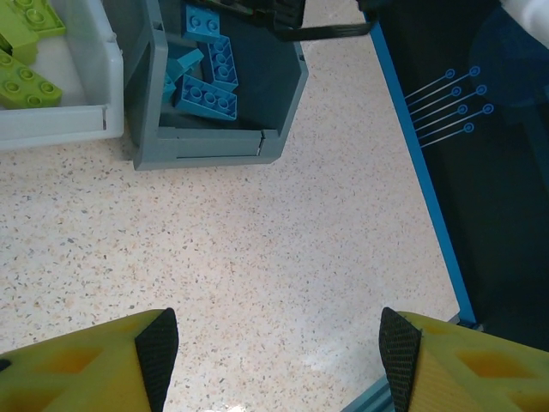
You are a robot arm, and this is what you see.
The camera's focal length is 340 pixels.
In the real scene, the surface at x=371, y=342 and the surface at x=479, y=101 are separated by 18.4 inches, point to point.
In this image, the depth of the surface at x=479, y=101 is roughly 23.5 inches.
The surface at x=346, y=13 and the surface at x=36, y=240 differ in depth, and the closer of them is the surface at x=36, y=240.
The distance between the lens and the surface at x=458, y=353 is 2.7 inches.
